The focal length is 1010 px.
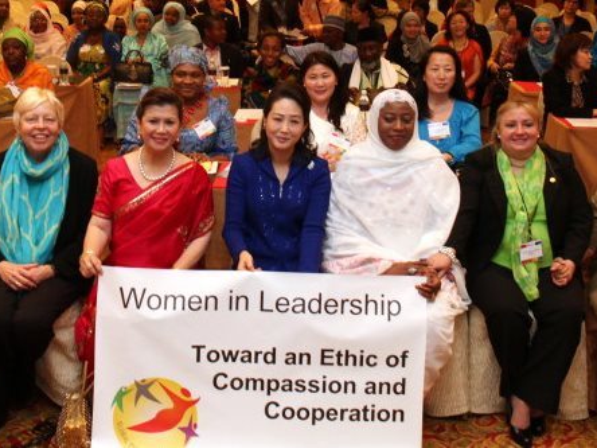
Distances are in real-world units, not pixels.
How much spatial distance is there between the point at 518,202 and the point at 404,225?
442 millimetres

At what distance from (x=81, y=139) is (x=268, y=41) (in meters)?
1.65

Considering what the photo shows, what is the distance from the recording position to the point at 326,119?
206 inches

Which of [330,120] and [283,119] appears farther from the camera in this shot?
[330,120]

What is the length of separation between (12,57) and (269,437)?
451 cm

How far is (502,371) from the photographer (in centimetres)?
383

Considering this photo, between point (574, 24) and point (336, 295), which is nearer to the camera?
point (336, 295)

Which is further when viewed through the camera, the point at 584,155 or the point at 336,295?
the point at 584,155

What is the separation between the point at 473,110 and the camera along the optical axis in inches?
209

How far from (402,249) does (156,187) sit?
3.12 ft

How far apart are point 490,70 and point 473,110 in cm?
430

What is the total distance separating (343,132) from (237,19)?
5635mm

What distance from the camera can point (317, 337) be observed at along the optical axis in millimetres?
3454

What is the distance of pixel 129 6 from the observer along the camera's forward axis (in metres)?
11.2

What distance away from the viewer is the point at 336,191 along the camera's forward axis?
3942 millimetres

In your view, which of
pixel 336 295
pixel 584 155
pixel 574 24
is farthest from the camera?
pixel 574 24

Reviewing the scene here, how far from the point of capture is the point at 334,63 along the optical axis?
518 cm

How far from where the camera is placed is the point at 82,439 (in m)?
3.38

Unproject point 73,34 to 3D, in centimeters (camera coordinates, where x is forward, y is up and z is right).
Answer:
(1053, 199, -236)

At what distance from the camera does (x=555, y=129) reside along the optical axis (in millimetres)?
6486

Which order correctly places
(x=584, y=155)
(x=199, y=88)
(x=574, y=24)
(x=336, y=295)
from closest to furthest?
1. (x=336, y=295)
2. (x=199, y=88)
3. (x=584, y=155)
4. (x=574, y=24)

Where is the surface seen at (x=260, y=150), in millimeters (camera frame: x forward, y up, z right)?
(3910, 286, -149)

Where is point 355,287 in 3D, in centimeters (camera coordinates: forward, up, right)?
(344, -21, 19)
